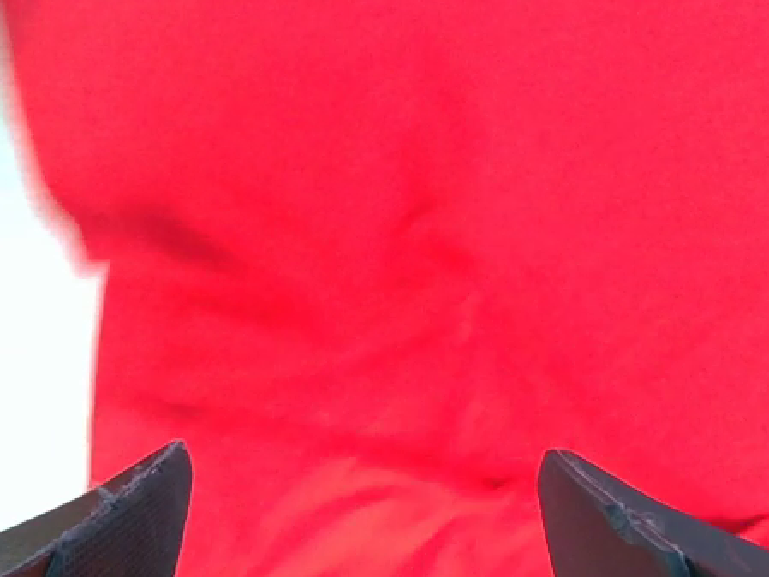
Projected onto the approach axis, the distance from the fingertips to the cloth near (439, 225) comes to 0.16 meters.
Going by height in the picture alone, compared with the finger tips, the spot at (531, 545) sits lower.
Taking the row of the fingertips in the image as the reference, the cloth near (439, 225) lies above it.
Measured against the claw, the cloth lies right.
